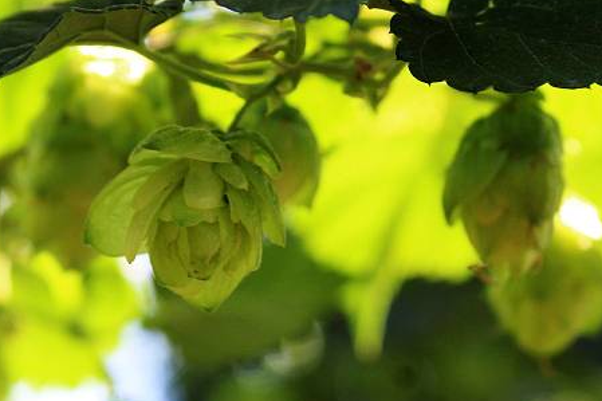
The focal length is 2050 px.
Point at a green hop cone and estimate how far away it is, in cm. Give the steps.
Position in the image: (82, 153)
Edge pixels: (31, 242), (128, 75)
Size in pixels = √((128 − 31)² + (242 − 75)²) = 193 px
Physical size ≈ 3.5 cm
Depth = focal length × physical size / size in pixels = 2050 × 3.5 / 193 = 37.2 cm
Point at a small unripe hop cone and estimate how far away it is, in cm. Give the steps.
Position in the image: (192, 209)
Edge pixels: (87, 235), (274, 191)
Size in pixels = √((274 − 87)² + (235 − 191)²) = 192 px
Physical size ≈ 2.9 cm
Depth = focal length × physical size / size in pixels = 2050 × 2.9 / 192 = 31.0 cm
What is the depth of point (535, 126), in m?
0.34
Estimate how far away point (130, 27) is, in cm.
30.5
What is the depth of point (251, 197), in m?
0.31
